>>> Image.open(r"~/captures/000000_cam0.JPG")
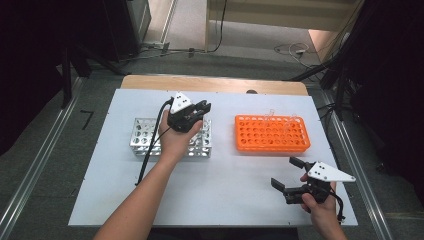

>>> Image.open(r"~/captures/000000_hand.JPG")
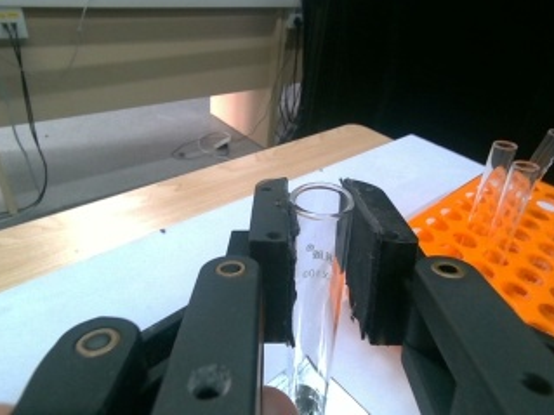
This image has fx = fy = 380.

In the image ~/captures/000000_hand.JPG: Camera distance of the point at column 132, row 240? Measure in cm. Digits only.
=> 31.1
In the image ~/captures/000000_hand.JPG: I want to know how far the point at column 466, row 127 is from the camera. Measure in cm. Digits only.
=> 110.2
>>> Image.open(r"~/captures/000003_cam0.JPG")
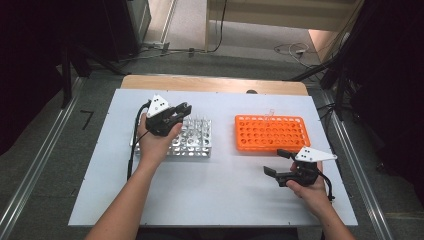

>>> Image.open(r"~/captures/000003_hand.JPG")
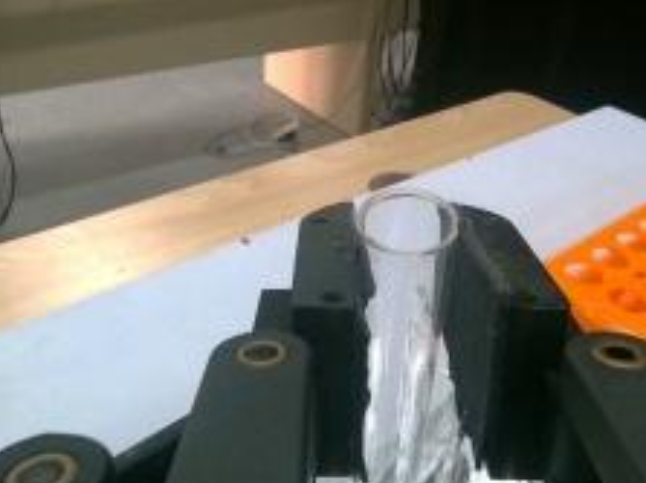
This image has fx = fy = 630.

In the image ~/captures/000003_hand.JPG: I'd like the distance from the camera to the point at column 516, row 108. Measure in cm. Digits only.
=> 61.0
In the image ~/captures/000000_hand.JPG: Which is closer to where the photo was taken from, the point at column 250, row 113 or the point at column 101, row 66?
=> point at column 101, row 66
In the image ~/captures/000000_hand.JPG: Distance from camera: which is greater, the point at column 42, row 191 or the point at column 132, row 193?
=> point at column 42, row 191
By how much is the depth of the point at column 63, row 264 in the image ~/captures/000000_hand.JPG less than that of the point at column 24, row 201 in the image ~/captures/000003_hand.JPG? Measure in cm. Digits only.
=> 131.2
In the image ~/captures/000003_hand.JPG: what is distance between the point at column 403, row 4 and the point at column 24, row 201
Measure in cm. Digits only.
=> 114.8
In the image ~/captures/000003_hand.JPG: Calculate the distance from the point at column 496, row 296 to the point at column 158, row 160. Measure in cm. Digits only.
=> 184.3
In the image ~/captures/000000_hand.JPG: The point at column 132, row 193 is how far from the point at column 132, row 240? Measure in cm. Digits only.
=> 10.3
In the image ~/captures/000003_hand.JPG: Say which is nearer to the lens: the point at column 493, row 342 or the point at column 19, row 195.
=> point at column 493, row 342
